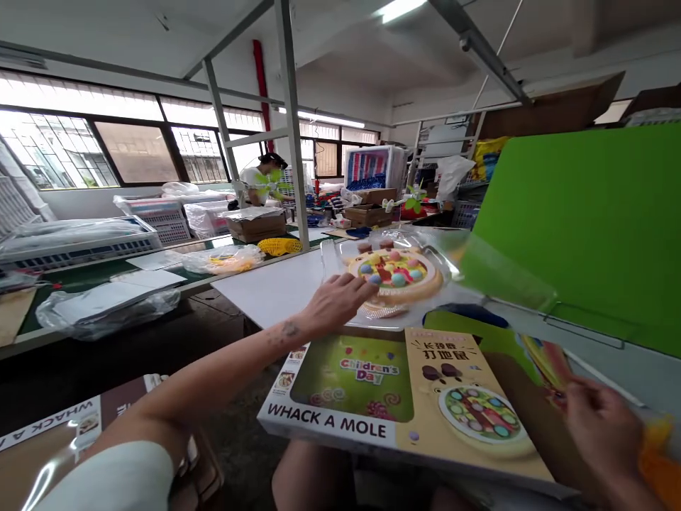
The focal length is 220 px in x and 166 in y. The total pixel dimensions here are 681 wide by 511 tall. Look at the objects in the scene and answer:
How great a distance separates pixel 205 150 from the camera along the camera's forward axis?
4118 millimetres

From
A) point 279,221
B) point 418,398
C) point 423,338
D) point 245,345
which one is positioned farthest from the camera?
point 279,221

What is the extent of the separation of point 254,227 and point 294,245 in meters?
0.359

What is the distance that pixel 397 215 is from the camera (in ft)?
6.011

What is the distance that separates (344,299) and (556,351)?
2.018ft

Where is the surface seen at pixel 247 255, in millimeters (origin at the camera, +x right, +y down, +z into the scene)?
(-428, -1, 979)

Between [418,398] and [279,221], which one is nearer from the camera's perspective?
[418,398]

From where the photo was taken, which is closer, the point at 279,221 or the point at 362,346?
the point at 362,346

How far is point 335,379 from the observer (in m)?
0.469

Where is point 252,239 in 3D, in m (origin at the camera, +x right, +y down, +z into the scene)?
(-0.570, -0.139, 1.380)

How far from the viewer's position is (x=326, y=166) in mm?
6478

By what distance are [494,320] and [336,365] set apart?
469 mm

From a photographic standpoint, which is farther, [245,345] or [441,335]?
[441,335]

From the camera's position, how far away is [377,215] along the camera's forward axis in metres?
1.573

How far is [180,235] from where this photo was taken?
3420 millimetres

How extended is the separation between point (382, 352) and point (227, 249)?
1020 mm

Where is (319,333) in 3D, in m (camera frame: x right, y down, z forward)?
(-0.030, 0.143, 0.304)

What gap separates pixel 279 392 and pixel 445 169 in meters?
2.510

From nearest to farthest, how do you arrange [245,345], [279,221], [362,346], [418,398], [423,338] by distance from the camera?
[245,345], [418,398], [423,338], [362,346], [279,221]

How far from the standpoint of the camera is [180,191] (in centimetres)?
338.3

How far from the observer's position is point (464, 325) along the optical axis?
0.643 m

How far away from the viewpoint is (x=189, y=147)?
3.482 meters

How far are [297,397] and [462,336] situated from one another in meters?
0.385
